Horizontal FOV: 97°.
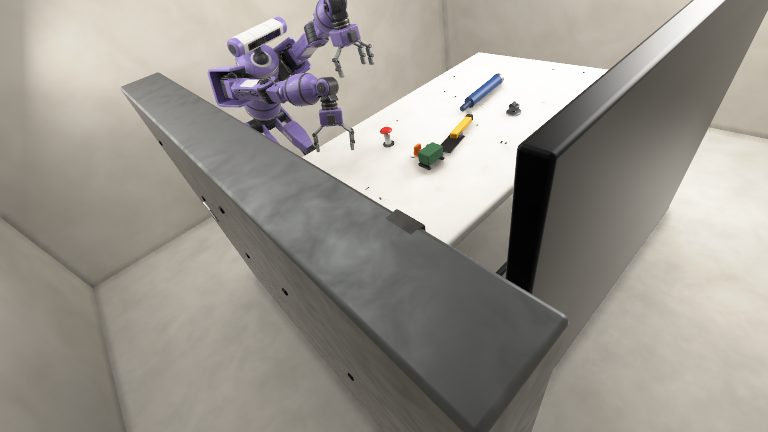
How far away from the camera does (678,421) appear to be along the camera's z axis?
49.78 inches

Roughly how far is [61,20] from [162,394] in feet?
6.559

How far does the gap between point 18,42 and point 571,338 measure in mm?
2981

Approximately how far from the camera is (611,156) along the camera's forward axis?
25.72 inches

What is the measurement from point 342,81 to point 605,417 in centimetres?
289.6

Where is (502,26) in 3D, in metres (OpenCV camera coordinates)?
(1.078, -1.724, 3.116)

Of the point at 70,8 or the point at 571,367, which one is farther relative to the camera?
the point at 70,8

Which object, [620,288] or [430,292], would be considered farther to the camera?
[620,288]

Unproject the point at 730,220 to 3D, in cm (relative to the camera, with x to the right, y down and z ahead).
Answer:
(186.4, 2.4, 184.2)

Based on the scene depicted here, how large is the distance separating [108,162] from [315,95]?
1.695m

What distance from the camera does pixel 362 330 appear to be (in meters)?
0.389

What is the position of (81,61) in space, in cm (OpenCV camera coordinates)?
(-167.5, -85.6, 189.6)

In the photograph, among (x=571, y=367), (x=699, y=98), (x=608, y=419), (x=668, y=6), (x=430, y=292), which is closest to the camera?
(x=430, y=292)

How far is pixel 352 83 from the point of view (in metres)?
3.128

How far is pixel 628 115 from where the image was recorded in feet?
2.015

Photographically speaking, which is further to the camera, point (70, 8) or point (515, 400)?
point (70, 8)

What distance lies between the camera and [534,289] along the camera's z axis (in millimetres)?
682

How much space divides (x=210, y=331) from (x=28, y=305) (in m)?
0.800

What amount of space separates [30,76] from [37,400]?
1.611 metres

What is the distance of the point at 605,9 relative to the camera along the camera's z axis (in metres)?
2.480

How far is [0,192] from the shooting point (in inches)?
74.69

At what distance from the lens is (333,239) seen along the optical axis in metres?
0.496

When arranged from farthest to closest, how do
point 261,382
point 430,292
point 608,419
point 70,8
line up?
point 70,8 > point 261,382 > point 608,419 > point 430,292
